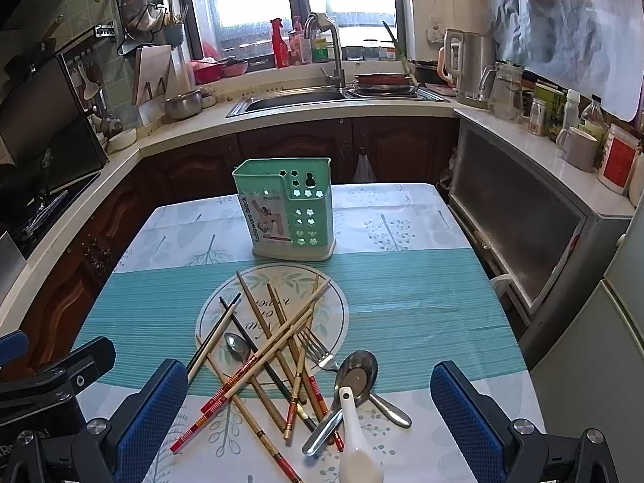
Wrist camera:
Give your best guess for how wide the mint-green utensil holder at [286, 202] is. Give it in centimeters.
15 cm
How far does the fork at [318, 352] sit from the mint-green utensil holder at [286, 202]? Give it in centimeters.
23 cm
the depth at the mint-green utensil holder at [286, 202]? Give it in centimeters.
45 cm
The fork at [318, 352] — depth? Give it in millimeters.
366 mm
